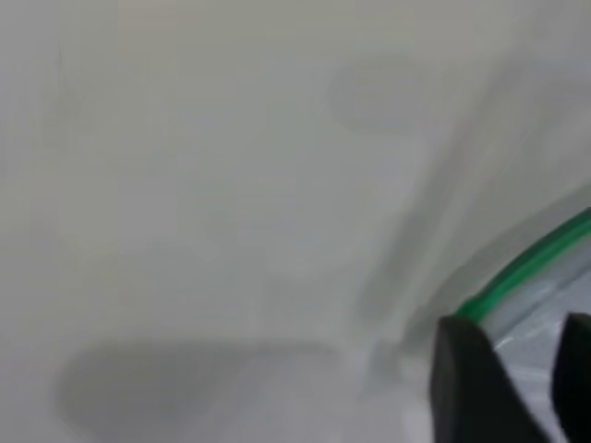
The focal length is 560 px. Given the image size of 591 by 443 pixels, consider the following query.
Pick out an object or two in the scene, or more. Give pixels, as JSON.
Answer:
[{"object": "green zipper", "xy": [526, 272]}]

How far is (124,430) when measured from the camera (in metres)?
0.183

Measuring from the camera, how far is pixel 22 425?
0.179 metres
